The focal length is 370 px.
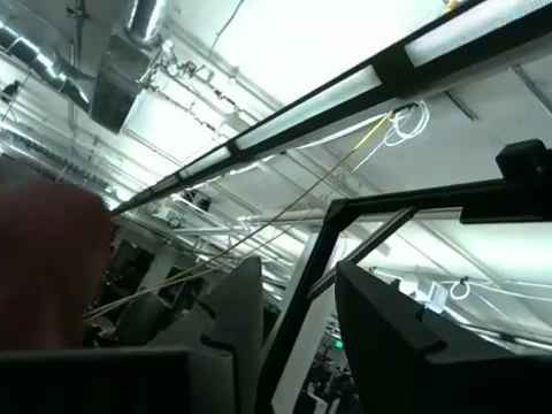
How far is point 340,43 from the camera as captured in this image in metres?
2.21

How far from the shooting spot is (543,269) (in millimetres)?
3516

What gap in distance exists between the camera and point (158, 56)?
2.51 m

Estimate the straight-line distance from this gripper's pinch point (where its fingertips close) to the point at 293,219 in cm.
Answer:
438.7

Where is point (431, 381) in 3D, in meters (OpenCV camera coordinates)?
(0.024, 0.027, 0.058)

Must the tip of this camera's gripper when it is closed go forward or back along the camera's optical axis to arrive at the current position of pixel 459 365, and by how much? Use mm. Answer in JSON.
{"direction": "back", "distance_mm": 58}

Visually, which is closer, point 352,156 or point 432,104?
point 432,104

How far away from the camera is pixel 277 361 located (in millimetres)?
767

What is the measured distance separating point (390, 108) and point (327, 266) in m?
0.69

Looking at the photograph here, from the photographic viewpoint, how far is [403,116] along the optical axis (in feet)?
7.34

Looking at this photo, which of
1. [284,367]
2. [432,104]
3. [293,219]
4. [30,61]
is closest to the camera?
[284,367]

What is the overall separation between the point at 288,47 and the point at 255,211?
2978mm

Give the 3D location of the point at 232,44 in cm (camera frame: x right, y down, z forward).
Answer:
(-30.3, -114.2, 261.1)

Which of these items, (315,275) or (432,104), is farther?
(432,104)

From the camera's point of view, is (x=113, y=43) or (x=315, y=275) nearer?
(x=315, y=275)

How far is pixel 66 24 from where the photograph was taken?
10.131 feet

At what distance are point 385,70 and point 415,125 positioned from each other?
1.22m

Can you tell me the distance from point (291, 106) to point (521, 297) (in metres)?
3.91

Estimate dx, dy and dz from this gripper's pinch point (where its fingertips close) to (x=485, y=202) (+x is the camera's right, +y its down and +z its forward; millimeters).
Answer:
(308, -26, 453)

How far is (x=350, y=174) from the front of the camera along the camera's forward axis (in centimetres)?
342.5

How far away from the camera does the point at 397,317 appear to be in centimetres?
7.1

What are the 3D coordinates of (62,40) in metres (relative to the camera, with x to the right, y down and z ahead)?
(-1.884, -1.469, 3.241)

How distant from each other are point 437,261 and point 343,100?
3.56m

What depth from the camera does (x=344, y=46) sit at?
2.22 m

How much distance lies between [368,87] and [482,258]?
10.921 ft

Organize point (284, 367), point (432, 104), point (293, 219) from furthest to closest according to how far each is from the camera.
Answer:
1. point (293, 219)
2. point (432, 104)
3. point (284, 367)

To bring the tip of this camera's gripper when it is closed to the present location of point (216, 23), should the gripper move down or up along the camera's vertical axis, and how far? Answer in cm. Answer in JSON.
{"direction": "up", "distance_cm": 124.9}
